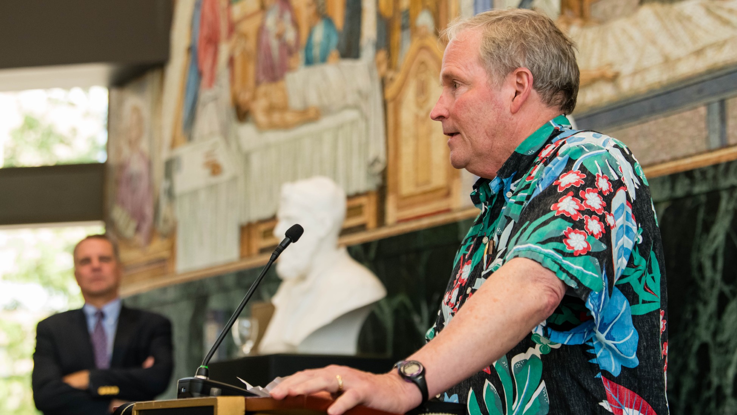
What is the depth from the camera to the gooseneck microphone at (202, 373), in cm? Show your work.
Edges: (301, 226), (177, 397)
Actual size across the line of sight ≈ 28.2 cm
Apparent size = √((301 - 177)² + (397 - 226)²) = 211 px
Focal length ≈ 2300 px
Distance from the camera = focal length · actual size / apparent size = 2300 · 28.2 / 211 = 307.4 cm
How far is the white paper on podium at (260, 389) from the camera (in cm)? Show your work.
Edges: (237, 378), (285, 378)
Actual size across the line of sight ≈ 6.4 cm
Apparent size = 285 - 237 = 48 px
Distance from the camera = focal length · actual size / apparent size = 2300 · 6.4 / 48 = 306.7 cm
